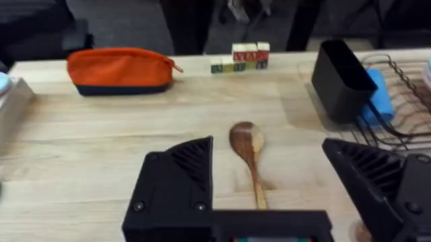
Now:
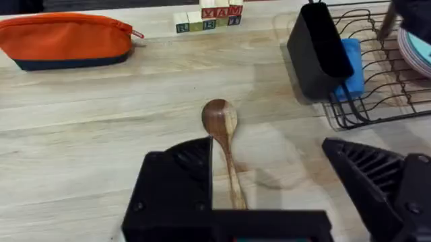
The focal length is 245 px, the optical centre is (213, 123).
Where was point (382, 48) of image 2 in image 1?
[408, 87]
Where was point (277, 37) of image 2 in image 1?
[301, 78]
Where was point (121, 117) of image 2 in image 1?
[155, 134]
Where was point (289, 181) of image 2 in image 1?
[321, 203]
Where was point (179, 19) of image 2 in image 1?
[214, 61]
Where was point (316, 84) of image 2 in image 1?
[341, 102]
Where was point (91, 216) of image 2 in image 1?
[111, 220]
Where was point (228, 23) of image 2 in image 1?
[256, 67]
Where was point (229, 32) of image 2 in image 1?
[257, 74]
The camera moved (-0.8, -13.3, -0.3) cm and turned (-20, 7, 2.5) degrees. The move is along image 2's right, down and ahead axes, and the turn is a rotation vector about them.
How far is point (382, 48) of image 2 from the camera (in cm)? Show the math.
In image 1: (408, 87)
Lens distortion: small
Without the rotation = (408, 87) rotated by (20, -7, -2.5) degrees = (379, -10)
Parallax in y = -10 − 48 = -58 px
Pixels from centre = -10 − 123 = -133 px
Depth = (focal length × move down − pixels from centre × move ahead) / parallax = (245 × (-13.3) − (-133) × (-0.3)) / (-58) = (-3258.5 − 39.9) / (-58) = -3298.4 / (-58) = 56.9 cm
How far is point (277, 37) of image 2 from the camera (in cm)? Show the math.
In image 1: (301, 78)
Lens distortion: small
Without the rotation = (301, 78) rotated by (20, -7, -2.5) degrees = (274, -21)
Parallax in y = -21 − 37 = -58 px
Pixels from centre = -21 − 123 = -144 px
Depth = (focal length × move down − pixels from centre × move ahead) / parallax = (245 × (-13.3) − (-144) × (-0.3)) / (-58) = (-3258.5 − 43.2) / (-58) = -3301.7 / (-58) = 56.9 cm
